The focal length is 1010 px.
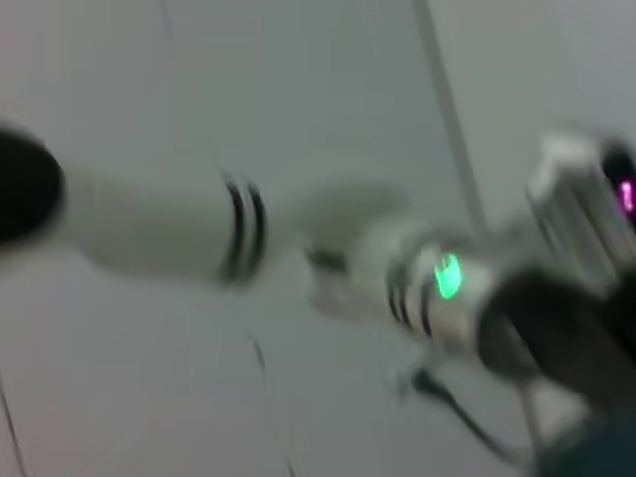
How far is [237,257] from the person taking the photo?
56.1 cm

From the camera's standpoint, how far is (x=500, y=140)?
1.34 meters

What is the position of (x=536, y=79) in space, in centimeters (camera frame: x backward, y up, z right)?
(-117.4, 18.5, 25.3)

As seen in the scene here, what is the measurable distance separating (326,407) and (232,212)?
979mm

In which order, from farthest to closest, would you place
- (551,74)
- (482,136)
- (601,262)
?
(482,136) → (551,74) → (601,262)

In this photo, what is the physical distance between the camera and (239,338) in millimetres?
1507

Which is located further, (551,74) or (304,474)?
(304,474)

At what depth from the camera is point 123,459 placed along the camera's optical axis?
149.7cm

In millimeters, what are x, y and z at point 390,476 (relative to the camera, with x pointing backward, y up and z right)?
(-1491, -351, 106)

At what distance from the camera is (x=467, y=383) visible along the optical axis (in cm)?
149.2

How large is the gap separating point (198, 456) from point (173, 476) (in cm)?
4.6

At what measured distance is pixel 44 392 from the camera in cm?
150.6

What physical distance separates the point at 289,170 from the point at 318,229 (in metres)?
0.95

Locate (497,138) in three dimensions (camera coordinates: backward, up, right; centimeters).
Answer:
(-134.5, 13.3, 23.9)

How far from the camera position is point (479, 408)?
1488 millimetres

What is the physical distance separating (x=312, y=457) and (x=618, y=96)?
748mm

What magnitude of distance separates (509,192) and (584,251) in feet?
2.96

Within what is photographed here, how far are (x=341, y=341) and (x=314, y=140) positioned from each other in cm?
30.2

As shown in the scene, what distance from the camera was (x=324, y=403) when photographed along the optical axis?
4.916 ft

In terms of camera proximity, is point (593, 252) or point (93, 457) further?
point (93, 457)

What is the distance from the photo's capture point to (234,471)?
4.903 feet

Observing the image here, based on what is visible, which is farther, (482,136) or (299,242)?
(482,136)

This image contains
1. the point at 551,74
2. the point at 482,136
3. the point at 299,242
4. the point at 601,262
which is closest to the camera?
the point at 601,262
